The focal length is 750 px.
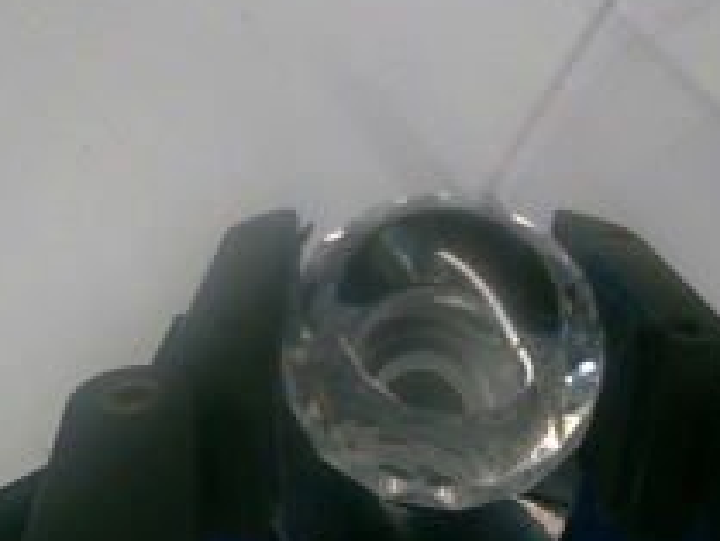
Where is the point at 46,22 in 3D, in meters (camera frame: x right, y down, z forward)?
(-0.086, -0.068, 0.203)

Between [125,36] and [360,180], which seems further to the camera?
[125,36]

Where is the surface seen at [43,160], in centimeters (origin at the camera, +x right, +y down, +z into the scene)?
(-7.7, -2.7, 18.3)

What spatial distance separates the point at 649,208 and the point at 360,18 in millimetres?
92

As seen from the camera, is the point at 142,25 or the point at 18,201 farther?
the point at 142,25

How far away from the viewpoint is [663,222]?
175 millimetres

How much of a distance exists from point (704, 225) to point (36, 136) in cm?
16.3

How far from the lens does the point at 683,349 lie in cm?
7.3

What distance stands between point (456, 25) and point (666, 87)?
5.8cm

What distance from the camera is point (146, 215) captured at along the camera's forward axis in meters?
0.175

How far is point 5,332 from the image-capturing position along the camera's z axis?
0.162 meters

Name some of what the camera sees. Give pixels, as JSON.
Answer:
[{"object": "faceted glass stopper-like knob", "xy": [442, 346]}]

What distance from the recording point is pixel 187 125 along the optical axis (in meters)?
0.187

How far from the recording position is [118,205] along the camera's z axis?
0.579ft

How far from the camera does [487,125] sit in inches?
7.39

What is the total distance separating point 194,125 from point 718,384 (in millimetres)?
145

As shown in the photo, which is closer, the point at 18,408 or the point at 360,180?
the point at 18,408

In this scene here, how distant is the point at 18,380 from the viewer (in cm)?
15.7
